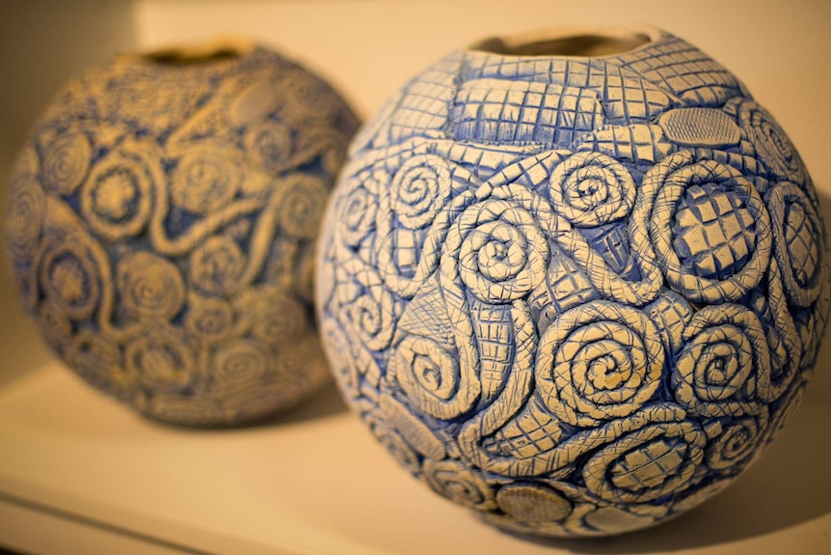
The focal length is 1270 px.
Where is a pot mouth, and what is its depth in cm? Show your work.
Location: (570, 42)
Endpoints: (468, 48), (660, 35)
Size in the image = sqrt((660 - 468)**2 + (48 - 35)**2) = 192 px
Actual size ~ 11.2 cm
Distance from the camera = focal length * actual size / size in the image = 1270 * 11.2 / 192 = 74.1 cm
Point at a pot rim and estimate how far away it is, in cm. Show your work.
Location: (563, 35)
Endpoints: (465, 48), (665, 35)
Size in the image = sqrt((665 - 465)**2 + (48 - 35)**2) = 200 px
Actual size ~ 11.5 cm
Distance from the camera = focal length * actual size / size in the image = 1270 * 11.5 / 200 = 73.0 cm
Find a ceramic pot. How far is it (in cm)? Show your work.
Location: (180, 229)
Endpoints: (169, 420), (192, 49)
Size in the image = sqrt((192 - 169)**2 + (420 - 49)**2) = 372 px
Actual size ~ 23.2 cm
Distance from the camera = focal length * actual size / size in the image = 1270 * 23.2 / 372 = 79.2 cm
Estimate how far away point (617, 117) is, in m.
0.62
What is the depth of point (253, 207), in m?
0.78
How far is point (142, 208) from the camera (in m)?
0.77
